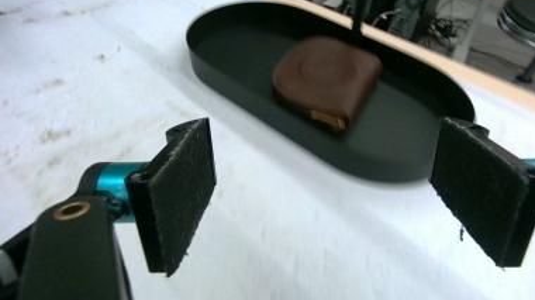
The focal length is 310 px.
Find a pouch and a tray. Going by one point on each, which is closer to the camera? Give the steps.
Pouch: at (327, 76), depth: about 27.3 cm
Tray: at (233, 62), depth: about 33.0 cm
Comparison: 27.3 < 33.0
Closer to the camera: pouch
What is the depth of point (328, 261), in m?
0.191
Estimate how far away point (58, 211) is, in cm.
6.5
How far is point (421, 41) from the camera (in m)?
1.720
